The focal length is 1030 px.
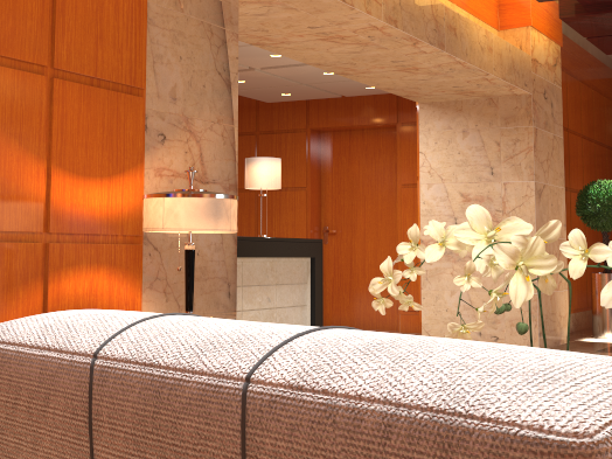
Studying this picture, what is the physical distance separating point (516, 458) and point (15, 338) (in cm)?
42

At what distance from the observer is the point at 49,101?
4.91m

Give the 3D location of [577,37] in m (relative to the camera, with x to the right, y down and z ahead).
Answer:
(3.88, -2.76, 15.02)

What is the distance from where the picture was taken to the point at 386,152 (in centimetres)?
1400

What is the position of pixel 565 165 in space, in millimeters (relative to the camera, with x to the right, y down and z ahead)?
(3420, -866, 14008)

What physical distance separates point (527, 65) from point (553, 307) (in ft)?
8.90

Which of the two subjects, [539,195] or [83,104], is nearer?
[83,104]

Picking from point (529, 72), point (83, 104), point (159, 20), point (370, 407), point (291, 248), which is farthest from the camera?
point (529, 72)

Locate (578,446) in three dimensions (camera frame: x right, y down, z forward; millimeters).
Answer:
(101, 80, 408)

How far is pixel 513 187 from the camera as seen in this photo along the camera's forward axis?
37.7 ft

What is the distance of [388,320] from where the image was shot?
549 inches

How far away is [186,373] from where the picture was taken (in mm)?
580

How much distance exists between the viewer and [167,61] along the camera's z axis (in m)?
5.85

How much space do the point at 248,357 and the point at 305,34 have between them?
779 cm

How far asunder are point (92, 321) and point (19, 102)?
166 inches

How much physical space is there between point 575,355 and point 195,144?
570cm

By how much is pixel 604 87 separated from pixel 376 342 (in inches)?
659

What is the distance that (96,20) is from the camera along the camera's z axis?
5.19 meters

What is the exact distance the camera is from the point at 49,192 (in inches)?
193

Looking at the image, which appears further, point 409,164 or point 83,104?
point 409,164

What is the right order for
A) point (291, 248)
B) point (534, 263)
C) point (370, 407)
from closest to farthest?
point (370, 407)
point (534, 263)
point (291, 248)

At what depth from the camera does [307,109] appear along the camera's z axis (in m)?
14.2

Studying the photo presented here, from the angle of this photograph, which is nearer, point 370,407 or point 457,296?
point 370,407
